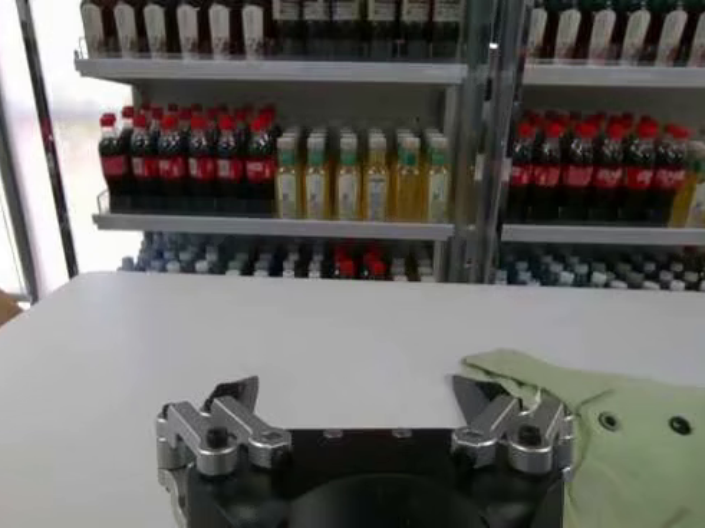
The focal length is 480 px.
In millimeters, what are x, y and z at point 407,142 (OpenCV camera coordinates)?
(126, -284, 1126)

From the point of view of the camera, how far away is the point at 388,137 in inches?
48.28

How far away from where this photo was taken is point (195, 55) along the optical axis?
1069mm

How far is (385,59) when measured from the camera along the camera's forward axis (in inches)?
42.68

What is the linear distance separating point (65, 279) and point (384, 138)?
1529mm

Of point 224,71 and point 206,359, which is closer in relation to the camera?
point 206,359

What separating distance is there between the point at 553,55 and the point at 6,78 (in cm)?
179.5

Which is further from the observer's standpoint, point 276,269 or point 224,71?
point 276,269

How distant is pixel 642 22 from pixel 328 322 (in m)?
1.025

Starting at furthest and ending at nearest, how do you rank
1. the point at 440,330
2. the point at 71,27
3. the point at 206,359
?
the point at 71,27, the point at 440,330, the point at 206,359

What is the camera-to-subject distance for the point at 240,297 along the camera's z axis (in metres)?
0.586

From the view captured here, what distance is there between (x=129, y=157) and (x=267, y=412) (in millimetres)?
947

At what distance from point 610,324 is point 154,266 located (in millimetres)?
1101

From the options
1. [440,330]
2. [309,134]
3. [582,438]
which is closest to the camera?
[582,438]

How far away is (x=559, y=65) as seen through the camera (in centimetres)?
105.5

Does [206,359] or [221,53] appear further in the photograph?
[221,53]

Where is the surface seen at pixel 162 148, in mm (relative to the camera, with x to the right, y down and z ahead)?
(-451, -274, 1105)

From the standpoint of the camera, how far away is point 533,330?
0.538 metres

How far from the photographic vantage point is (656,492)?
0.305 metres

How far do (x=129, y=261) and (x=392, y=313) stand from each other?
95.5cm

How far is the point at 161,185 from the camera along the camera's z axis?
1148 mm

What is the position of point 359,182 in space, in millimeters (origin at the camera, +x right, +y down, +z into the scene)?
(15, -195, 1148)

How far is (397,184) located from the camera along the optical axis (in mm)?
1152
